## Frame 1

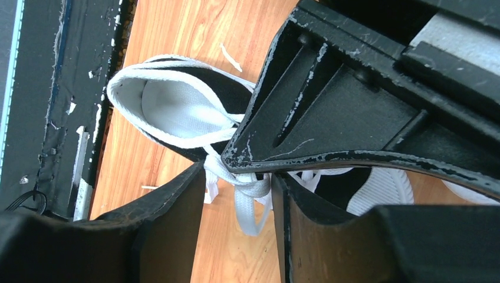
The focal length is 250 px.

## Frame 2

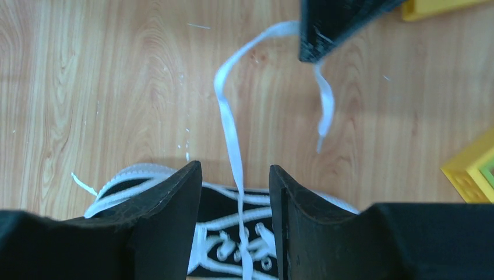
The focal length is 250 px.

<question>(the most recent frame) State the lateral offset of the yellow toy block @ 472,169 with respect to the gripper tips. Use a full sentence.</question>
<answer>Laterally, the yellow toy block @ 472,169 lies away from the gripper tips by 21.4 centimeters right.</answer>
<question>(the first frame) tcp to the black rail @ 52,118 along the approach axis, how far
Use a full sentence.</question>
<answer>Depth-wise, along the approach, the black rail @ 52,118 lies in front of the fingers by 11.8 centimeters.</answer>
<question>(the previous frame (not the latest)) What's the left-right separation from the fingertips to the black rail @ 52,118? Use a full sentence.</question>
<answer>The arm's lateral step to align the jaws with the black rail @ 52,118 is 21.5 centimeters left.</answer>
